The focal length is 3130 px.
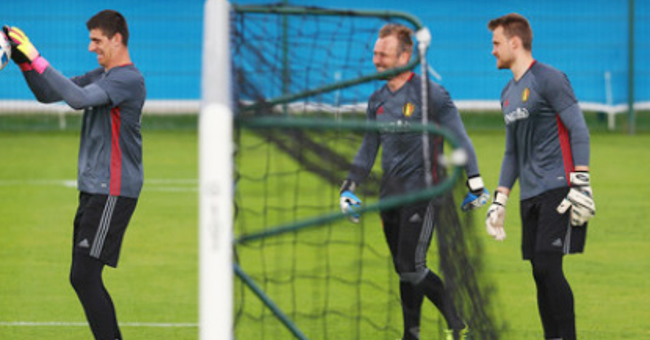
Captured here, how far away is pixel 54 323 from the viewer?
20609 millimetres

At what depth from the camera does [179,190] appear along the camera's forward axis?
115 ft

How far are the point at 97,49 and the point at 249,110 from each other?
3927 mm

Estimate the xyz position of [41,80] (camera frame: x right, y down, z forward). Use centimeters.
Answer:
(-139, -44, 1537)

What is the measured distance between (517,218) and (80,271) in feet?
46.7

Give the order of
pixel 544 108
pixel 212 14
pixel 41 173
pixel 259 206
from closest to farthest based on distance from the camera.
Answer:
pixel 212 14 → pixel 544 108 → pixel 259 206 → pixel 41 173

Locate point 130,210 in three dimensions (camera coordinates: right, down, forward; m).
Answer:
(-1.07, 0.22, 17.25)

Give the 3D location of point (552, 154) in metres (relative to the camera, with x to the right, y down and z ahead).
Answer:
(1.26, -0.09, 17.32)

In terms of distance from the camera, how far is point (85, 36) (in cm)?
4521

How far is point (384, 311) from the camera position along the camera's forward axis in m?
21.2

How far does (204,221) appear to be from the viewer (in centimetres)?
995

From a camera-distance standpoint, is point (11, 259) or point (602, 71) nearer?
point (11, 259)

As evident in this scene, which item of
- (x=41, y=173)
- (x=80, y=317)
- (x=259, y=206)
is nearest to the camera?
(x=80, y=317)

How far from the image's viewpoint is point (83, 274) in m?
16.8

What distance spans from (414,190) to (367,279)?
19.3 feet

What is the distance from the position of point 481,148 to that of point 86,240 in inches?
1026

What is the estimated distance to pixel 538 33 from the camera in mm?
46130

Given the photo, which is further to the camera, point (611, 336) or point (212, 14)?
point (611, 336)

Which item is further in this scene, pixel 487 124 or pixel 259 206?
pixel 487 124

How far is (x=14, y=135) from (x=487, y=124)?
7.10 m

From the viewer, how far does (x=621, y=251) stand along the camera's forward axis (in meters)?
26.7

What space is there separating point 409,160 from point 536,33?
28098 millimetres

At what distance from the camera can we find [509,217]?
30.8 m
